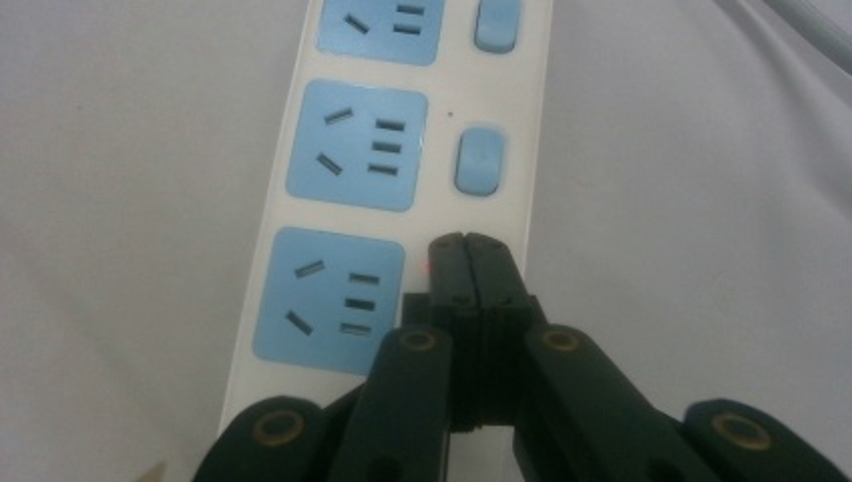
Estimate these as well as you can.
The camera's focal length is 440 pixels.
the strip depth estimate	5 in.
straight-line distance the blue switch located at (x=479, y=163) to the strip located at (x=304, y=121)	2 in.
